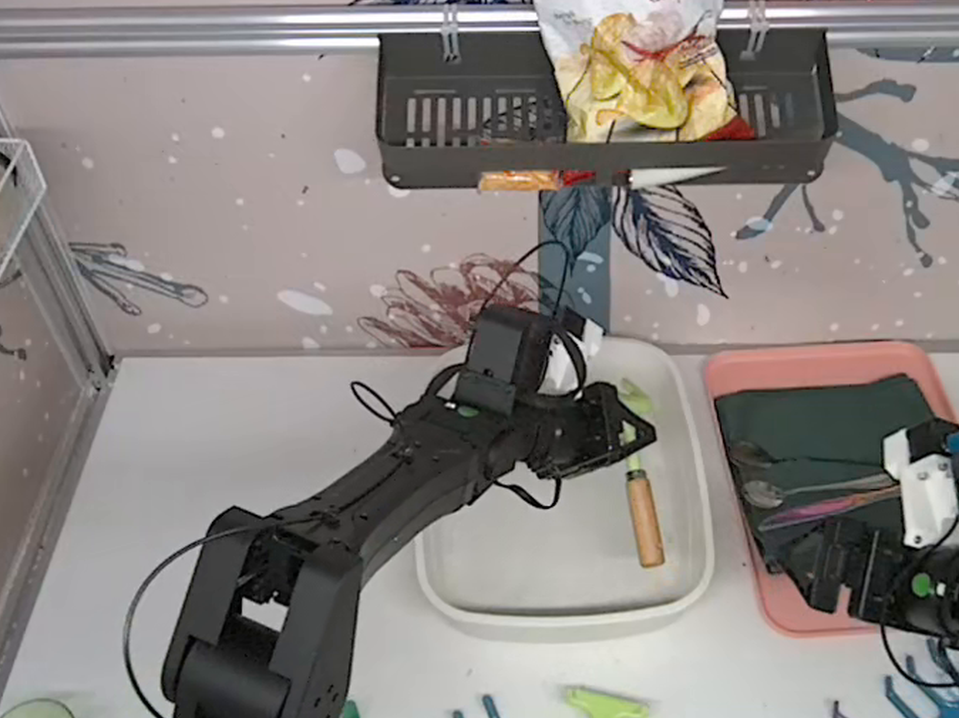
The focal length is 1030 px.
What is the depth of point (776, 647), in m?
0.984
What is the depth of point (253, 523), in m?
0.600
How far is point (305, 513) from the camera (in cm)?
62.3
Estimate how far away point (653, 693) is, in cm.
96.0
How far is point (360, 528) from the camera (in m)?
0.626
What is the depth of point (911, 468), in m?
0.719
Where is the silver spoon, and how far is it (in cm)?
(761, 494), 106.9 cm
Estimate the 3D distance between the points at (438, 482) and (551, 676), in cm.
33.3
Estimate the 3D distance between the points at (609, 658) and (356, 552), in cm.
42.9
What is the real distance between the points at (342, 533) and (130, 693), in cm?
14.2
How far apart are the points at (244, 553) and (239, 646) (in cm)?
5.4
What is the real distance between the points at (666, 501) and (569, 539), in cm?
11.3
